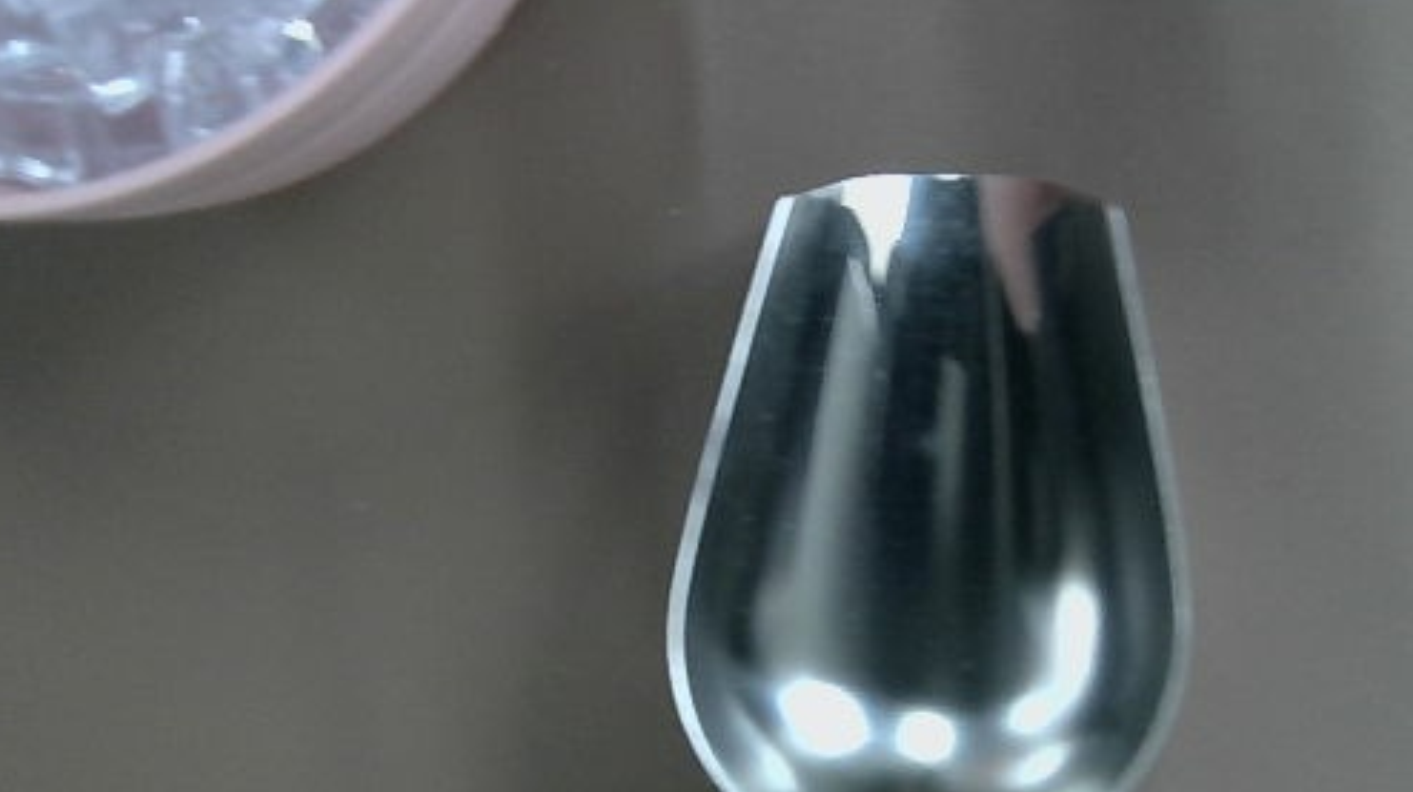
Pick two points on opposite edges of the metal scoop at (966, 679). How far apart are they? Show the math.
Real size ≈ 9.9 cm
Opposite edges: (670, 679), (1179, 679)
Apparent size = 1179 - 670 = 509 px
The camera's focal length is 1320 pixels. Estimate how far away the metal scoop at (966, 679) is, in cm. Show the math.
Depth = focal length · real size / apparent size = 1320 · 9.9 / 509 = 25.7 cm
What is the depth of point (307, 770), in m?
0.311
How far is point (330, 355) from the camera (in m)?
0.311
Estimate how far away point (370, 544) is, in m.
0.309
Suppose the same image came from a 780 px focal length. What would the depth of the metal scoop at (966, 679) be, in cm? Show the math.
Depth = focal length · real size / apparent size = 780 · 9.9 / 509 = 15.2 cm
